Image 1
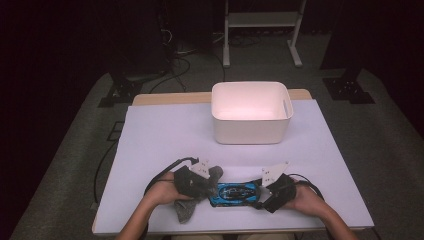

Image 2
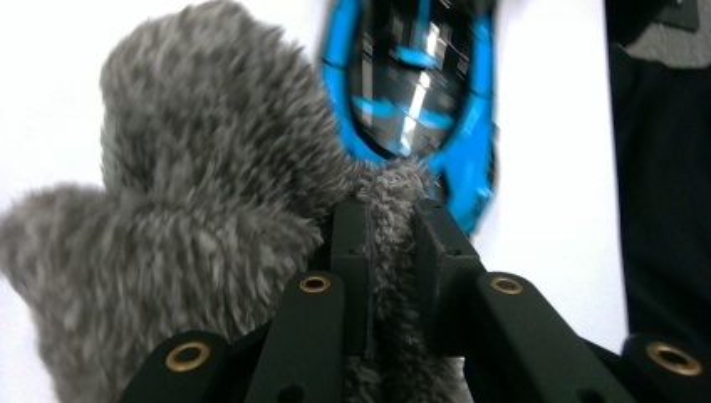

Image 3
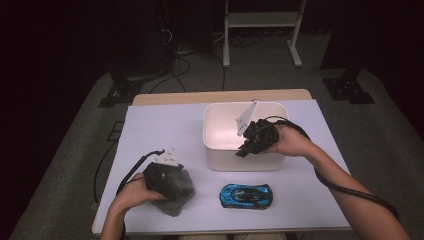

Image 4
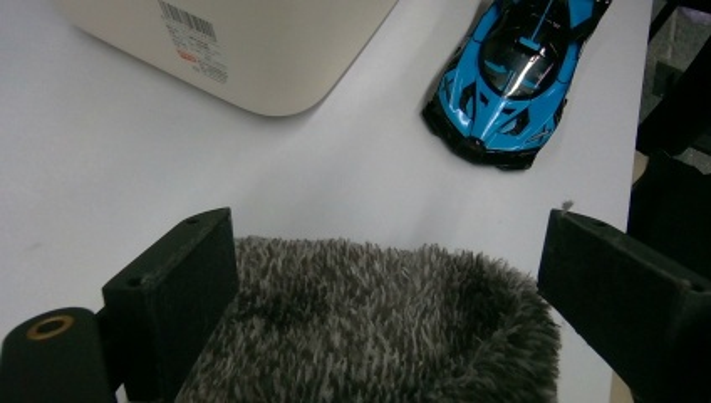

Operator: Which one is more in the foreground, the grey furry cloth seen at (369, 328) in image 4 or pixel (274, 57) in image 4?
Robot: the grey furry cloth seen at (369, 328) in image 4
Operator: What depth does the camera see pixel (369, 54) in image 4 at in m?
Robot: 0.229m
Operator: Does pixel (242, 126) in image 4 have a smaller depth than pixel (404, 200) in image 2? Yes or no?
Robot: no
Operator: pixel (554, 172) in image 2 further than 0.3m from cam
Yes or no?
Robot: no
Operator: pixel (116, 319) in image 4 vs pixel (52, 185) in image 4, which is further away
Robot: pixel (52, 185) in image 4
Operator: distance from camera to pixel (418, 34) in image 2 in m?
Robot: 0.127m
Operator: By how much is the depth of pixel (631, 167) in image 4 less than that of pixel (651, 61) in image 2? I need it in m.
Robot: 0.113m
